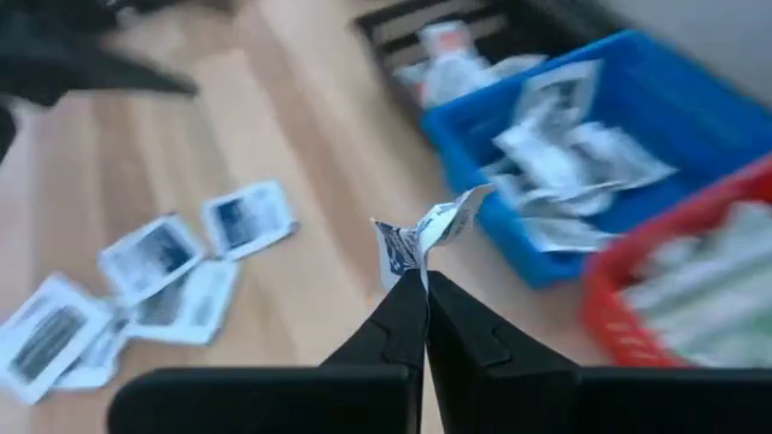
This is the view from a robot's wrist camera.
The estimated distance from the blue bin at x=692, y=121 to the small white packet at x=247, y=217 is 277 mm.
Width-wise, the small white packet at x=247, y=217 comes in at 51 mm.
